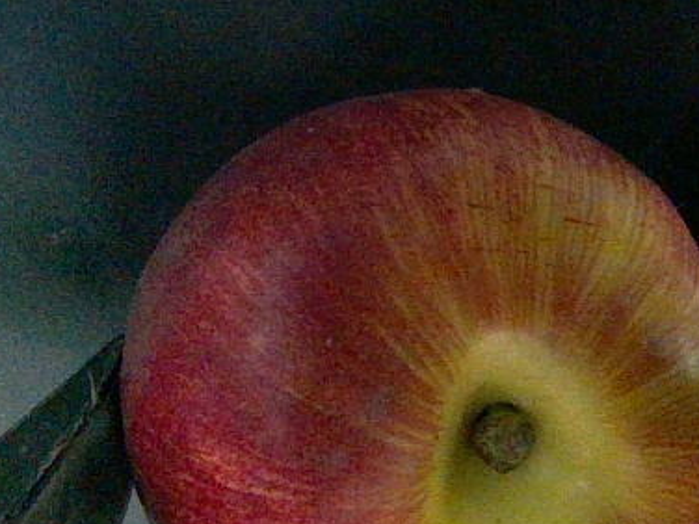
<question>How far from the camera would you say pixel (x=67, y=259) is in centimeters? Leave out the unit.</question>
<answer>12.5</answer>
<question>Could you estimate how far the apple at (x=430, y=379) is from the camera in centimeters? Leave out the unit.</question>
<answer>7.5</answer>
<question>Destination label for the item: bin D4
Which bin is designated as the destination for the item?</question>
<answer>Bin D4</answer>
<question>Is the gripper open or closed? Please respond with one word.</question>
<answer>Open</answer>
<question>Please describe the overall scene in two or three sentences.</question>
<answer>A large red and yellow apple fills much of the view, with its stem end turned towards the camera. A dark gripper finger is visible at the lower left, beside the fruit. The background is dark and bluish grey, and the image is rather grainy.</answer>
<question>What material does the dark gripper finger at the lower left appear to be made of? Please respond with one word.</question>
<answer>Plastic</answer>
